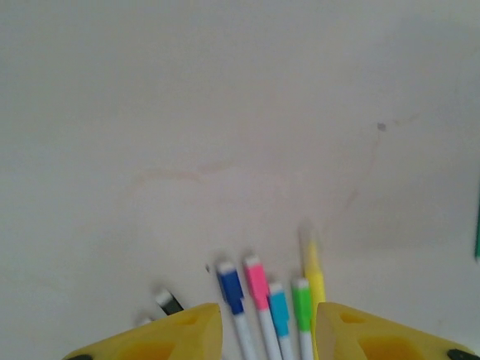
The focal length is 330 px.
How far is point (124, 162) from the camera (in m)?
0.224
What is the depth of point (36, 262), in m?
0.196
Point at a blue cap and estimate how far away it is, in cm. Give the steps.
Position in the image: (276, 298)
Endpoints: (274, 283), (283, 335)
Apparent span = sqrt((283 - 274)^2 + (335 - 283)^2) = 53 px
Physical span: about 4.1 cm
Distance = focal length * physical span / apparent span = 330 * 4.1 / 53 = 25.5 cm
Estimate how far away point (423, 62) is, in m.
0.366
